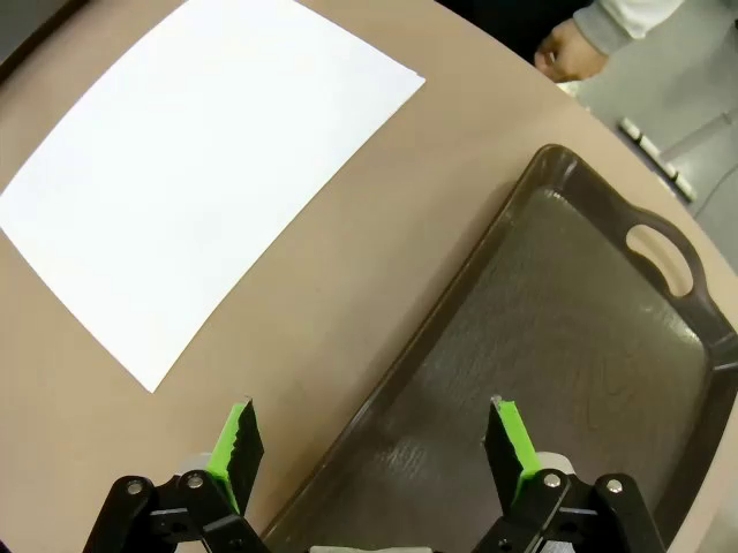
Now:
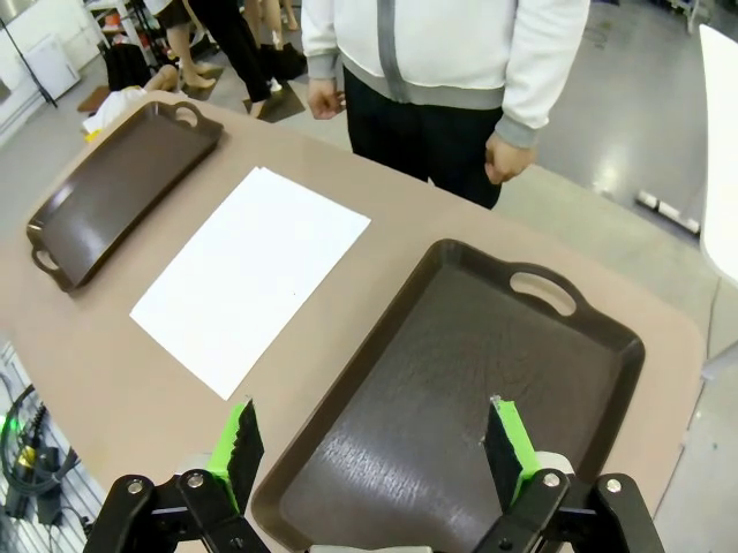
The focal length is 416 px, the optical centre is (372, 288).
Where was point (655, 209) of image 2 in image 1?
[637, 141]
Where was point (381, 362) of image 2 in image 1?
[443, 343]
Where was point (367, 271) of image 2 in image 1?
[419, 168]
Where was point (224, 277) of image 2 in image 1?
[149, 147]
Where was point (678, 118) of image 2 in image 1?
[671, 60]
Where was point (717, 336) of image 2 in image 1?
hidden
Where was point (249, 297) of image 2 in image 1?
[195, 191]
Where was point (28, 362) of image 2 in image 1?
out of view
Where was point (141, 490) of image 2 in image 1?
on the gripper
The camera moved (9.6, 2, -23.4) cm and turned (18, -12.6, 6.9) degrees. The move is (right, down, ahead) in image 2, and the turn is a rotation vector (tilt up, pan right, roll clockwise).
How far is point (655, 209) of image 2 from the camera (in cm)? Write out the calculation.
In image 1: (637, 141)
Lens distortion: too large to triangulate
Depth by eye ≈ 157.0 cm
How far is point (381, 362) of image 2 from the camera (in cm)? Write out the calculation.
In image 1: (443, 343)
Lens distortion: small
Corrected for the turn = (443, 343) rotated by (-18, 12.6, -6.9) degrees = (572, 479)
Disparity in x = 572 - 381 = 191 px
Pixels from centre = 572 - 372 = 200 px
Depth = (focal length · move right - pixels from centre · move ahead) / disparity = (416 · 9.6 - 200 · (-23.4)) / 191 = (3993.6 - (-4680)) / 191 = 8673.6 / 191 = 45.4 cm
